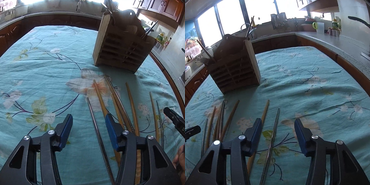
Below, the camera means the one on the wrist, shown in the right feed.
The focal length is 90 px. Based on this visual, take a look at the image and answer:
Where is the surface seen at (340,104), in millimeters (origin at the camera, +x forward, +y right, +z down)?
(153, 134, 23)

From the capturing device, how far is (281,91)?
0.720 feet

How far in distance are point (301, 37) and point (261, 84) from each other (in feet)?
2.698

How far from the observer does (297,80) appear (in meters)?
0.239

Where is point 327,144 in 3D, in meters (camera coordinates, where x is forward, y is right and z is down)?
(0.063, 0.048, 0.049)

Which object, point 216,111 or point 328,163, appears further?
point 216,111

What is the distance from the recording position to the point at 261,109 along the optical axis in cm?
18.8

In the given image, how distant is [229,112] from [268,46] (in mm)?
1165

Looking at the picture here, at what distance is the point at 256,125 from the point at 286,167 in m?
0.081

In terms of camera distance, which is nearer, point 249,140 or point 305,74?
point 249,140

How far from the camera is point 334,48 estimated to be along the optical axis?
1.008ft

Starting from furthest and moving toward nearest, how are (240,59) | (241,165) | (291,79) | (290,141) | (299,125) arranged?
(291,79) → (240,59) → (290,141) → (299,125) → (241,165)

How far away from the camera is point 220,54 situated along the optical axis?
0.605 ft

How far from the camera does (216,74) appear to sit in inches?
8.61

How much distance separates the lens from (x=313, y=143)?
0.068 meters

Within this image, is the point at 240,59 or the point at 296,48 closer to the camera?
the point at 240,59

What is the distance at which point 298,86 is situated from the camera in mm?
219

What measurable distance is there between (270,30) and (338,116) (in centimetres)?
175.8

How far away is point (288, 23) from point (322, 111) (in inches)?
62.32

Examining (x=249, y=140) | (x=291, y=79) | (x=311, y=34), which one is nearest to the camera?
(x=249, y=140)

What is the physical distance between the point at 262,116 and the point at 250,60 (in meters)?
0.143

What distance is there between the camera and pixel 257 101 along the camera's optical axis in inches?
8.23

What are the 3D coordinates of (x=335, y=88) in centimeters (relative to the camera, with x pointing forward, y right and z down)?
(18.8, 14.6, -1.3)
